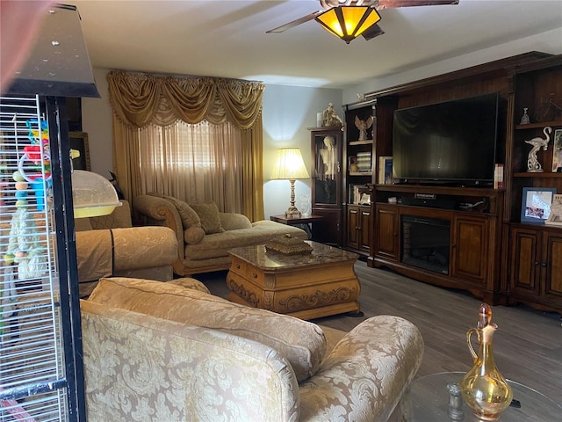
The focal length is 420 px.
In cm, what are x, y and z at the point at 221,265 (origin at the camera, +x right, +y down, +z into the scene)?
(-64, 59, 446)

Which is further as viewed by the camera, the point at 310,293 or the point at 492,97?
the point at 492,97

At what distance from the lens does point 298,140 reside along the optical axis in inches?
240

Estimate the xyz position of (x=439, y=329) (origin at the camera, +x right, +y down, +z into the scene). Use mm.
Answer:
(1178, 878, 3092)

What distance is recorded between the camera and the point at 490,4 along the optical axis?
2.96 meters

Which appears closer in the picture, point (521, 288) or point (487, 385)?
point (487, 385)

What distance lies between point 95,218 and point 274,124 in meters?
2.78

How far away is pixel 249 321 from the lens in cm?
111

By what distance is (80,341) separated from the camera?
32.3 inches

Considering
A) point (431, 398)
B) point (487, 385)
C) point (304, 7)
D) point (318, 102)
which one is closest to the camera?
point (487, 385)

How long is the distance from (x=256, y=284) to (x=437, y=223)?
2049 mm

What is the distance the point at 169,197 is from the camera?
464cm

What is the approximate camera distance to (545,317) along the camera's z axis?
10.9 ft

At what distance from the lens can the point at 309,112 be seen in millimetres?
6125

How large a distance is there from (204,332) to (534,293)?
3.33m

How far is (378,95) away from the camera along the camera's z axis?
4.84 metres

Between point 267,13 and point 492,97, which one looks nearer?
point 267,13

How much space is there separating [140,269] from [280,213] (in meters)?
3.42

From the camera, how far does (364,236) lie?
208 inches

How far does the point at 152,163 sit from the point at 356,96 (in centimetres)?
308

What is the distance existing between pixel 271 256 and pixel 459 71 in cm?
249

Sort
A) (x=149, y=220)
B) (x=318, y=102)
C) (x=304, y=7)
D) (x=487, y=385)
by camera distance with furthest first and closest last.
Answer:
(x=318, y=102)
(x=149, y=220)
(x=304, y=7)
(x=487, y=385)

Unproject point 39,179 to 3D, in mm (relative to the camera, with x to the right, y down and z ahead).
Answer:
(-461, -60, 796)
